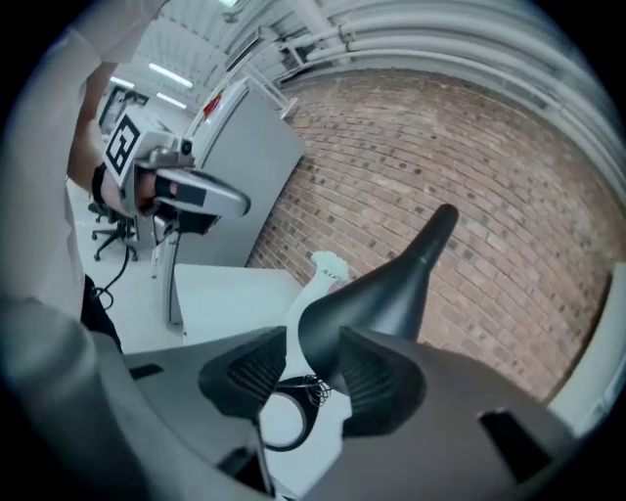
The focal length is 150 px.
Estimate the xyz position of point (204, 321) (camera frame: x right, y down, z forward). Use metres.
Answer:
(-0.319, 0.203, 0.351)

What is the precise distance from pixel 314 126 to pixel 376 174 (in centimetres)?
68.3

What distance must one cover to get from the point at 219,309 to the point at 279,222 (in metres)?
0.693

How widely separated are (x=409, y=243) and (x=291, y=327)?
1.909 ft

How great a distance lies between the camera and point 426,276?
150mm

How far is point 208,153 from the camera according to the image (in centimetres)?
48.9

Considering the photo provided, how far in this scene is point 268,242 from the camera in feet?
3.362

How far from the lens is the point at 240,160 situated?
616 millimetres

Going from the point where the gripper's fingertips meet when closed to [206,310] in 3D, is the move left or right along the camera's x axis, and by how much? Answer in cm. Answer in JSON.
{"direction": "left", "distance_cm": 32.6}

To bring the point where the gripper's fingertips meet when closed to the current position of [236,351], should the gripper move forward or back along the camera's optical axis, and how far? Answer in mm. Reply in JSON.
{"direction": "back", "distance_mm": 56}

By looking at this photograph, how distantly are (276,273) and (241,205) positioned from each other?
69.0 centimetres

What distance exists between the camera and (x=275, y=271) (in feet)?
2.660

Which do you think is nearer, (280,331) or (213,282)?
(280,331)

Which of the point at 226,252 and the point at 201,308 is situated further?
the point at 226,252

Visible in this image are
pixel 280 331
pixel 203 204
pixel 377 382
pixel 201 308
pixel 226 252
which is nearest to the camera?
pixel 377 382

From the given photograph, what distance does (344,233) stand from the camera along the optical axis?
28.66 inches

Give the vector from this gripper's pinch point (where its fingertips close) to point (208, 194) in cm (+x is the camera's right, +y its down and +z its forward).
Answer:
(-9.5, -11.0, 1.4)

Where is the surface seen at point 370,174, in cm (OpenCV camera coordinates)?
(28.8, -39.8, 67.8)

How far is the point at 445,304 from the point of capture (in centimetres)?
46.2

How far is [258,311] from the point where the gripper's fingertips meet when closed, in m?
0.472

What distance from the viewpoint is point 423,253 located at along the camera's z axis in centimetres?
15.7

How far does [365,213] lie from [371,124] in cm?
58.0

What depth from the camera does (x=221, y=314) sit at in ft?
1.327

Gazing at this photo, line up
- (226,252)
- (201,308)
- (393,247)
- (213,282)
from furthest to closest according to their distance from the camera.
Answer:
(226,252)
(393,247)
(213,282)
(201,308)

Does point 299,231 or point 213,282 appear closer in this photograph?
point 213,282

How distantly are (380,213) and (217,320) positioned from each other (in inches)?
30.01

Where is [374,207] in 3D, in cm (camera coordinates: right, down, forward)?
(28.7, -21.1, 65.9)
